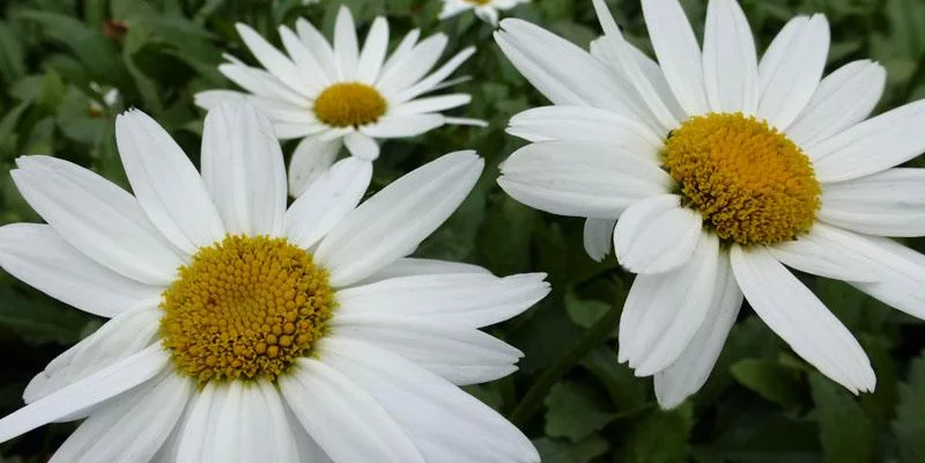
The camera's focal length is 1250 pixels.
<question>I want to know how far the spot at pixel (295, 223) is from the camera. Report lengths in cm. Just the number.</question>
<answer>20.5</answer>
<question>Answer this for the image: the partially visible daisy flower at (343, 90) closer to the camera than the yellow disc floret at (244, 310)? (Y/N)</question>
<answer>N</answer>
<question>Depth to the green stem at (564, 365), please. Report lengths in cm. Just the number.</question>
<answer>23.0</answer>
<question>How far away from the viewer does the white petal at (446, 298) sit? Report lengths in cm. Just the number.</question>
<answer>19.1</answer>
